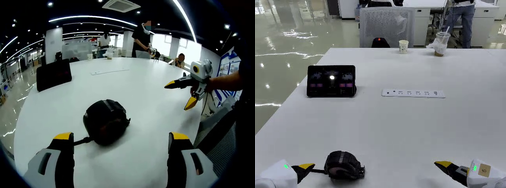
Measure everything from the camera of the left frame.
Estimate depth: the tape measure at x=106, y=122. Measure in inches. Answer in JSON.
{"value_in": 5.1}
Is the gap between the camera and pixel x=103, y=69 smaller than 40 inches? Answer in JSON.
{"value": true}
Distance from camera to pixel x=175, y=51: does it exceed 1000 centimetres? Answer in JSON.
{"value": false}
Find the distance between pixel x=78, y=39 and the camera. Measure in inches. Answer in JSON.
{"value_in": 190.3}
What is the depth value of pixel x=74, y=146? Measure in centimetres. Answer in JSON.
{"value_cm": 13.9}
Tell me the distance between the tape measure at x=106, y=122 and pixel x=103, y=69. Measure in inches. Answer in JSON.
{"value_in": 21.2}
